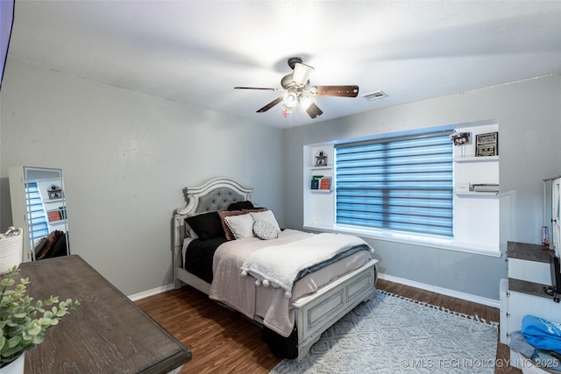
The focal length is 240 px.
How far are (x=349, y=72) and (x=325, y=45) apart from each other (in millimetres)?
537

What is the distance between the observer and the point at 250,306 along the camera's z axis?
2.13 metres

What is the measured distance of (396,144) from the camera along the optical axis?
369cm

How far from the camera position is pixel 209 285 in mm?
2658

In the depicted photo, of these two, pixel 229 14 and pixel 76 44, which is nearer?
pixel 229 14

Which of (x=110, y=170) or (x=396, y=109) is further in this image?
(x=396, y=109)

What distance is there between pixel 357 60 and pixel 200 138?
2.28 m

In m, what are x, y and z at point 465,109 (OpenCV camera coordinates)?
(2.17, -0.90, 2.86)

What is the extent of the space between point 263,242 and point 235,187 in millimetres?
1348

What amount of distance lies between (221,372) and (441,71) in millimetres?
3216

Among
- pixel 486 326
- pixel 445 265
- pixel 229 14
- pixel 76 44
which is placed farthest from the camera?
pixel 445 265

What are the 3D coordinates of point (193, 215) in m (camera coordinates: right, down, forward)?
(-1.16, 0.38, 3.24)

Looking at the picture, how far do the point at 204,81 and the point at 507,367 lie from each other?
11.8 ft

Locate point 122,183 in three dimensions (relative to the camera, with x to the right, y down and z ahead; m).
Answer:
(-1.80, -0.04, 2.77)

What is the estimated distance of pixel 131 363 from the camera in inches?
25.4

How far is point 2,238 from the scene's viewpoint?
1.20 m

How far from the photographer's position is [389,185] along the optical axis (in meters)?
3.80

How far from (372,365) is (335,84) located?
2.58 m

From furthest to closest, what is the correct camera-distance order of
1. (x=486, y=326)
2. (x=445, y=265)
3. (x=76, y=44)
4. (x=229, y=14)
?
(x=445, y=265) > (x=486, y=326) > (x=76, y=44) > (x=229, y=14)

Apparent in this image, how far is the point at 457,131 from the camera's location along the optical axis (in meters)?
3.16

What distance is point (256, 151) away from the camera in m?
4.20

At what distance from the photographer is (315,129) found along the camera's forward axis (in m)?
4.23

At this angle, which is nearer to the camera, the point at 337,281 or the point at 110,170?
the point at 337,281
